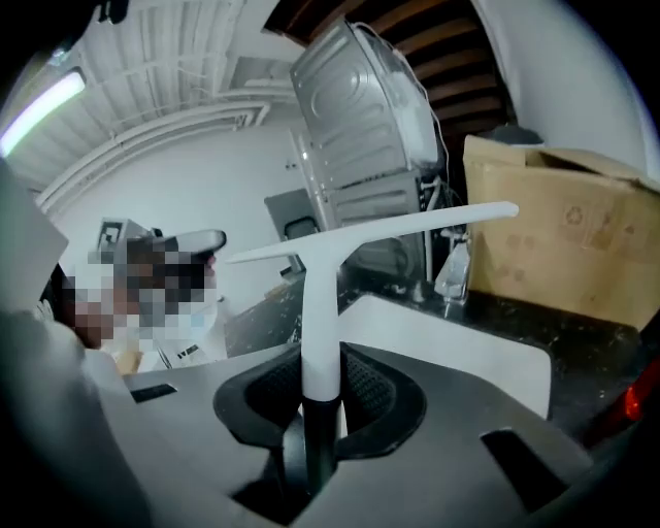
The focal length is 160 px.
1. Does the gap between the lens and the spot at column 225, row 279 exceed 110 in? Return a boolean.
false
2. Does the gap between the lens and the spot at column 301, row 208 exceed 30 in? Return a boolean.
true
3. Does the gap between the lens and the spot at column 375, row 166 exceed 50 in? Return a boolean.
false
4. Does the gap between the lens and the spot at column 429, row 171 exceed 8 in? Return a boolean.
true
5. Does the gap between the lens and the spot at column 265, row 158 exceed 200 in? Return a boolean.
false
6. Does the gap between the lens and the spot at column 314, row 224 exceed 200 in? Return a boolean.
false
